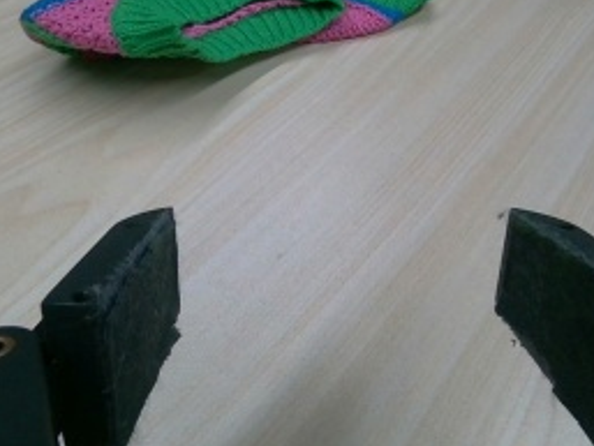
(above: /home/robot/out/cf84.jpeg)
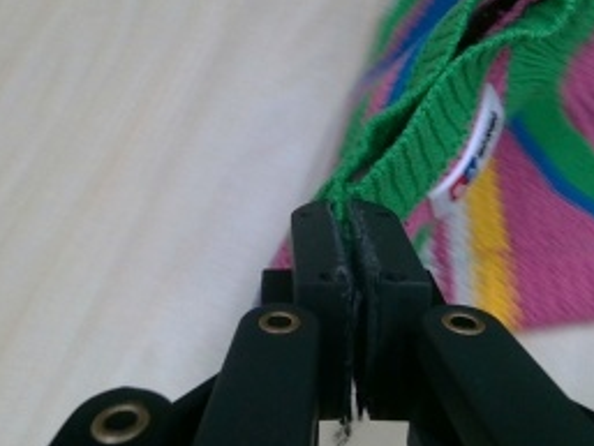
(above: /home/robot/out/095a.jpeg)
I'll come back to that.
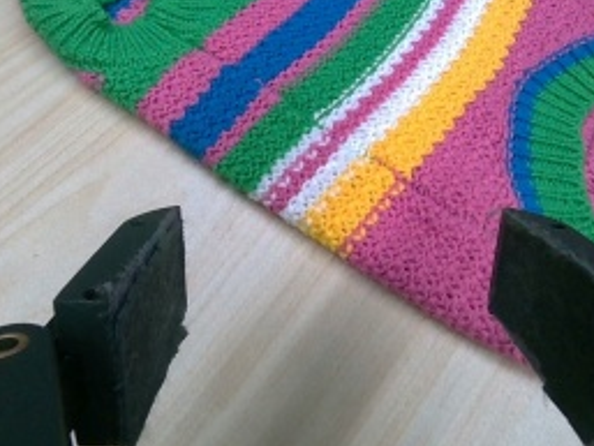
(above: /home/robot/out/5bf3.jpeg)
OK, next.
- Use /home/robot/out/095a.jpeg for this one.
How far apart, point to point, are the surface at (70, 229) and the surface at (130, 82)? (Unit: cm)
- 8.0 centimeters
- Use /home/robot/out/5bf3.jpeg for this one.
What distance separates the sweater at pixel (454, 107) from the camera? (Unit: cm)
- 16.0 centimeters
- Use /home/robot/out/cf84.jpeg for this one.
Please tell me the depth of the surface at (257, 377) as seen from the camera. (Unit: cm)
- 14.7 centimeters
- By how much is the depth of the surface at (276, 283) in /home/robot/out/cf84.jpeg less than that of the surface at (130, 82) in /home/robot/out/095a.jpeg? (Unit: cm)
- 8.6 centimeters
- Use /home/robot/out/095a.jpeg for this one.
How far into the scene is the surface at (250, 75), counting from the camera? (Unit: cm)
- 24.2 centimeters
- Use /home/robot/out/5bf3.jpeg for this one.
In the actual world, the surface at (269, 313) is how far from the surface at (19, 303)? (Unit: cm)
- 6.8 centimeters
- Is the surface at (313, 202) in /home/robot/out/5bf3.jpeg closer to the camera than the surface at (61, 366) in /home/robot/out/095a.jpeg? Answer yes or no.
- yes
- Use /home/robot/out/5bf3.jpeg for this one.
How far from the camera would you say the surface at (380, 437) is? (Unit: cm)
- 12.8 centimeters
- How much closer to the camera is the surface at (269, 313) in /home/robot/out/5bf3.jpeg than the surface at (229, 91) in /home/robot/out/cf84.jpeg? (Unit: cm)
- 7.6 centimeters
